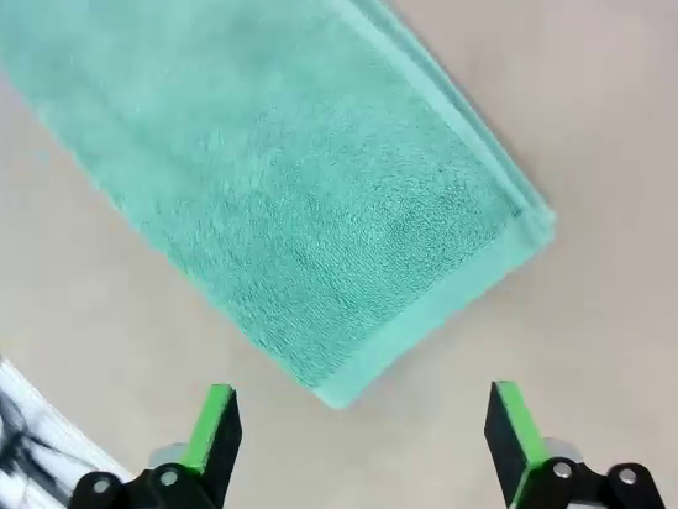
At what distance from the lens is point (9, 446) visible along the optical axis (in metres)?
0.627

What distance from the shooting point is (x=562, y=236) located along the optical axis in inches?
8.33

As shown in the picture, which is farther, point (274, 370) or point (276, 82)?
point (274, 370)

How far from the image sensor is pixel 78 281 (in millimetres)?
281

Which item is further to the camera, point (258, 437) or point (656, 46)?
point (258, 437)

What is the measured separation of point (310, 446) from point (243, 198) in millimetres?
187

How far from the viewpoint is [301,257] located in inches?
9.47

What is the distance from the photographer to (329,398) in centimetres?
28.2

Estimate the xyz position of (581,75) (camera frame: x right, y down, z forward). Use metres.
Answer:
(0.113, -0.085, 0.178)

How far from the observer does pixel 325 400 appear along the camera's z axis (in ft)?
0.928

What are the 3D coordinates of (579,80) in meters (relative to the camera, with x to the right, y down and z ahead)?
(0.112, -0.083, 0.179)

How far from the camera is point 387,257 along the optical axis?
0.233 metres

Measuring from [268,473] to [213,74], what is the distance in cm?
29.4

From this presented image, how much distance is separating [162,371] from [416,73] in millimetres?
258

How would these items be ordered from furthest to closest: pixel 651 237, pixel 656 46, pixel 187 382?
pixel 187 382 → pixel 651 237 → pixel 656 46

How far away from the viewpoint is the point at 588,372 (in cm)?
24.2

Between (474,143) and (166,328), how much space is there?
221mm

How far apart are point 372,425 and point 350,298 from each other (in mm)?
101

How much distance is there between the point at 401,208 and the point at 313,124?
60mm

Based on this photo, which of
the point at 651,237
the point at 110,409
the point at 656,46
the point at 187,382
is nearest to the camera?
the point at 656,46

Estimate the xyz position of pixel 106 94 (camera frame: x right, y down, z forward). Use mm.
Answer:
(-131, -92, 220)

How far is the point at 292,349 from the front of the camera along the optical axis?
0.268 metres

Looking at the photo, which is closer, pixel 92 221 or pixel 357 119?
pixel 357 119
